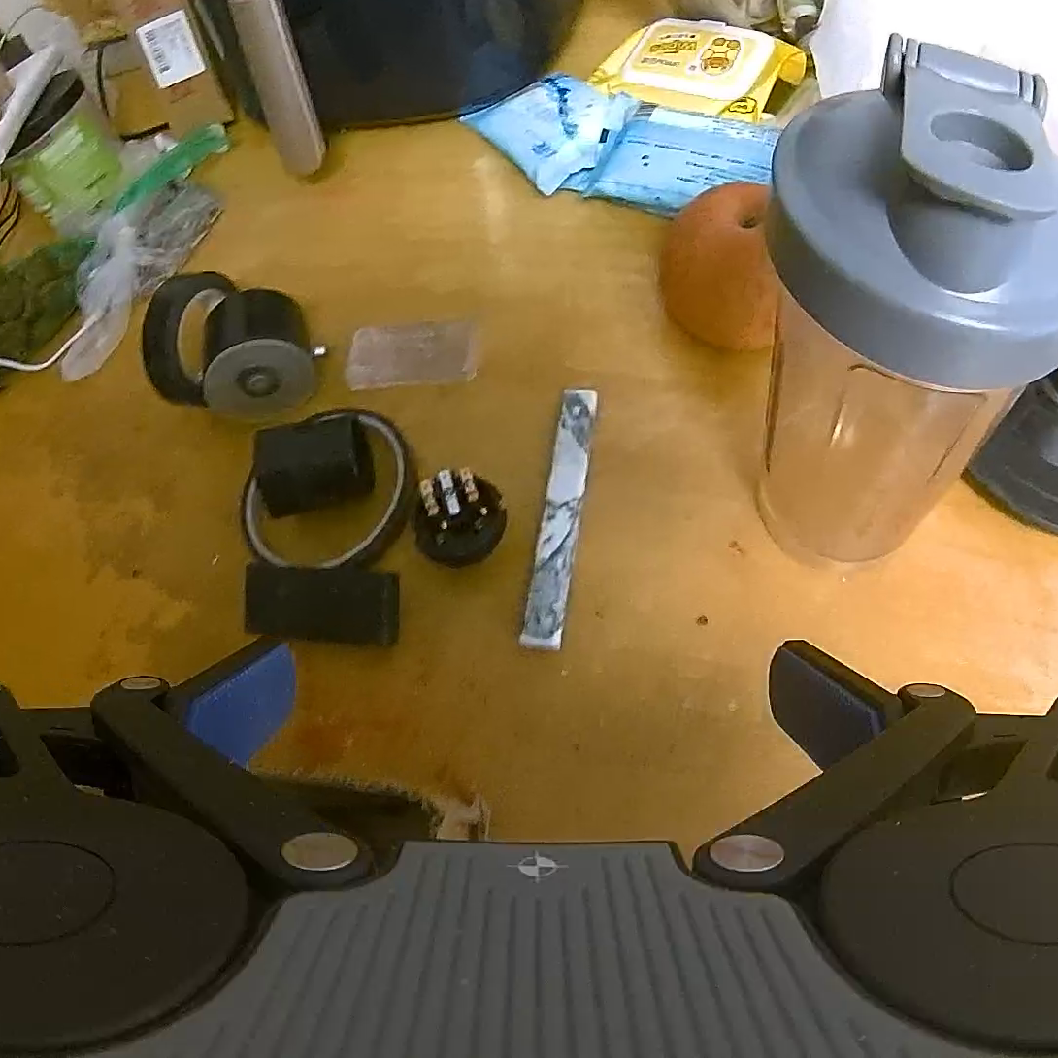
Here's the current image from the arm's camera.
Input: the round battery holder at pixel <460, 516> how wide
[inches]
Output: around 1.6 in
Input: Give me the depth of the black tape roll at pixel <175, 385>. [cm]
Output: around 33.6 cm
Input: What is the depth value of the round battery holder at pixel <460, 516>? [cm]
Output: around 30.1 cm
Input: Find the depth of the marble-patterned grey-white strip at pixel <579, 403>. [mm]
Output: around 329 mm
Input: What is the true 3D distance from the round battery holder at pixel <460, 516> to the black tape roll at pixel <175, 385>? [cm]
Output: around 16.7 cm
